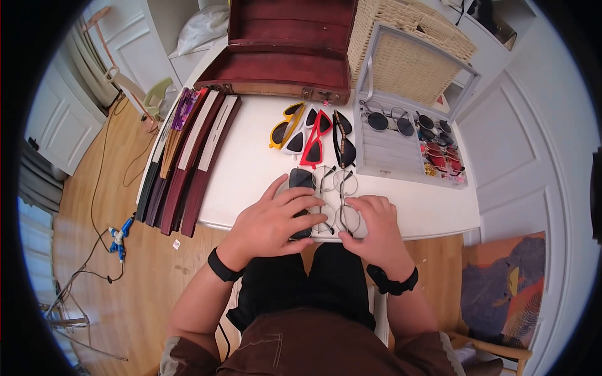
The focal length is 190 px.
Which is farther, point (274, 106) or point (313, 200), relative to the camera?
point (274, 106)

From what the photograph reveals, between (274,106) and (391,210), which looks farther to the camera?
(274,106)

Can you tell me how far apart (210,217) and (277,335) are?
253 mm

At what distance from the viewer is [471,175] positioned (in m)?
0.429

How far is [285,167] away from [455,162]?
43.4 centimetres

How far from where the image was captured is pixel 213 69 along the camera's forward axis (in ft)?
1.420

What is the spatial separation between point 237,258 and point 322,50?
1.947 feet

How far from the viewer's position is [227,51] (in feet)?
1.392

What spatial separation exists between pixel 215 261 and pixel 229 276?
35 mm

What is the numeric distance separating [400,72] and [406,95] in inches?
3.65

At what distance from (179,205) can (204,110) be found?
0.682ft

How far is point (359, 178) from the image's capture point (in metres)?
0.384

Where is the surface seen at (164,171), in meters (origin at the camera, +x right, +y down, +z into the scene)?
(-0.294, -0.049, 0.298)

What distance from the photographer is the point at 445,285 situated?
104.8 cm

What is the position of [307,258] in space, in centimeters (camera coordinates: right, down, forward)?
(-1.8, 20.6, 60.2)

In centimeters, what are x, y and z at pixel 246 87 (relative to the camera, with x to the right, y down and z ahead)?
(-14.9, -24.4, 36.4)

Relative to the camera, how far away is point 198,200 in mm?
325

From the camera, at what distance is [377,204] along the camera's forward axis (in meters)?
0.325

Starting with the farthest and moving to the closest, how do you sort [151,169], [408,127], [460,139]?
[460,139], [408,127], [151,169]

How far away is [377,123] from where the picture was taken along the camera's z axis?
1.361 ft

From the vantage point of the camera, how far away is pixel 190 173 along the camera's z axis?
0.327 meters

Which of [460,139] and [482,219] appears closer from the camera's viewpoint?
[460,139]

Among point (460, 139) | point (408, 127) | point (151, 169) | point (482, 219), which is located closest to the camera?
point (151, 169)
